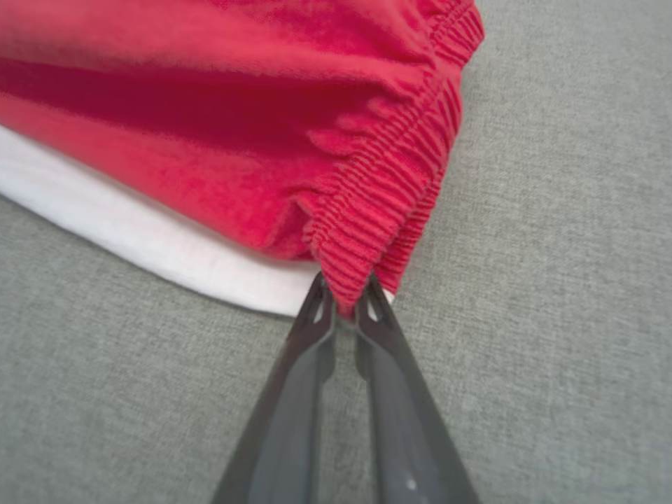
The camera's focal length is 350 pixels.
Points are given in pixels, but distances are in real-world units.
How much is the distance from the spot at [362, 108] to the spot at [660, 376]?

11.1 cm.

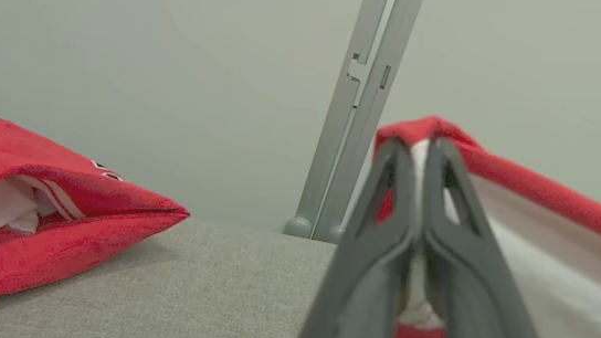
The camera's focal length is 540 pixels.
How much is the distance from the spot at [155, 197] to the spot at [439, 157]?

34.6 cm.

